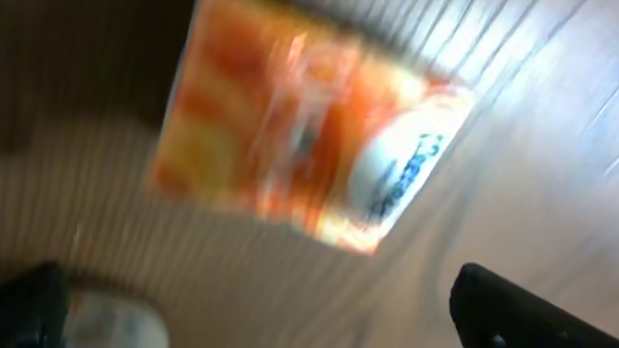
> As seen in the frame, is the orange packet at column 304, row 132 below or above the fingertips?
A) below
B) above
B
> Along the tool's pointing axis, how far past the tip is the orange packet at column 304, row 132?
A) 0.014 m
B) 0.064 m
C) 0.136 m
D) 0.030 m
A
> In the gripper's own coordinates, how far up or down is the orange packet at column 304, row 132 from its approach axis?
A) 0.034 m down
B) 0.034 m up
B
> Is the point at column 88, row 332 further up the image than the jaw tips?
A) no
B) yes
A
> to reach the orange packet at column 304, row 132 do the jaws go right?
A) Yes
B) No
A
